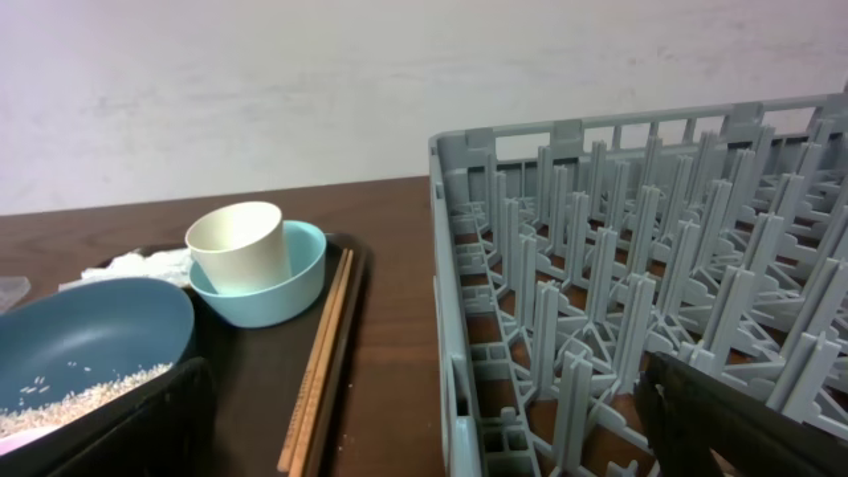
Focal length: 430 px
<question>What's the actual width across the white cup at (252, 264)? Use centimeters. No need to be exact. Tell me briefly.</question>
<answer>A gripper closing on the white cup at (252, 264) needs an opening of about 7 cm.</answer>
